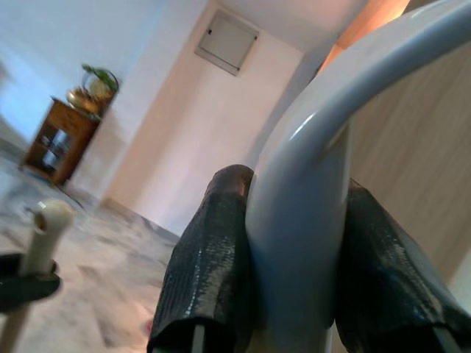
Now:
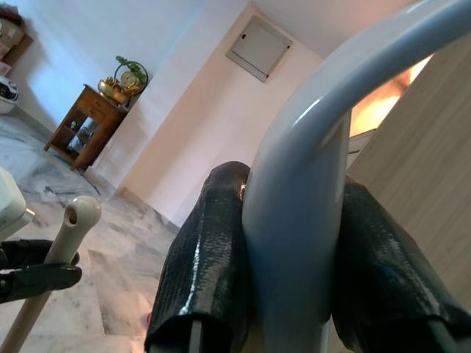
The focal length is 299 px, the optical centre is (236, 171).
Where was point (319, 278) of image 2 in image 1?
on the gripper
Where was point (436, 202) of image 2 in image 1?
[415, 170]
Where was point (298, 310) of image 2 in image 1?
on the gripper
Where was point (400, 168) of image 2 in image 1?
[377, 142]
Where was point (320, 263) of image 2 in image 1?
on the gripper
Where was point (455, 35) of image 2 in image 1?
on the gripper
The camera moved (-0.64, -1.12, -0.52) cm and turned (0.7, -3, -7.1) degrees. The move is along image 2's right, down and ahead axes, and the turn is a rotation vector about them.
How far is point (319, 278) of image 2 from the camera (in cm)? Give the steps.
In image 1: it moves with the camera, so can't triangulate
Depth ≈ 6.3 cm
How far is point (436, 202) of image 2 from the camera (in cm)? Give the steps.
In image 1: (415, 170)
Lens distortion: small
Corrected for the turn = (415, 170) rotated by (-0.7, 3, 7.1) degrees = (435, 198)
Parallax in y = 198 − 202 = -4 px, too small to triangulate
Depth ≈ 73.3 cm
